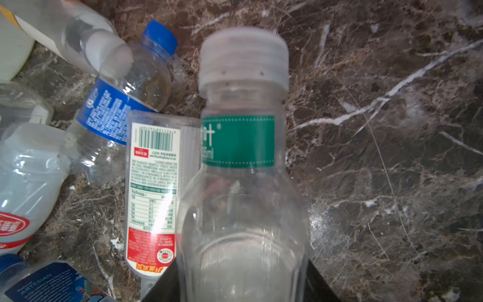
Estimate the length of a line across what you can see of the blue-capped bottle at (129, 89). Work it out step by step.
Real span ≈ 14.7 cm
Opposite edges: (84, 171), (165, 27)
Apparent span = √((165 - 84)² + (171 - 27)²) = 165 px
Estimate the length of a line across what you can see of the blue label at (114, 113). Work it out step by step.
Real span ≈ 4.1 cm
Opposite edges: (101, 136), (126, 95)
Apparent span = √((126 - 101)² + (136 - 95)²) = 48 px
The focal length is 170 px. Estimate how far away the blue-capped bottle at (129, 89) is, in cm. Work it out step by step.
Depth = focal length × real span / apparent span = 170 × 14.7 / 165 = 15.1 cm
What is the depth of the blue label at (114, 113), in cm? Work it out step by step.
Depth = focal length × real span / apparent span = 170 × 4.1 / 48 = 14.5 cm
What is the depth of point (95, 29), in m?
0.17
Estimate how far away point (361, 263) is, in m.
0.17
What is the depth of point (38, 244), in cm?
23.2
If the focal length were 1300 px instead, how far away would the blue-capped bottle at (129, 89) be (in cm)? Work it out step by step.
Depth = focal length × real span / apparent span = 1300 × 14.7 / 165 = 115.8 cm
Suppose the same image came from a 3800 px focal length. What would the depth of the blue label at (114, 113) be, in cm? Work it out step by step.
Depth = focal length × real span / apparent span = 3800 × 4.1 / 48 = 324.6 cm
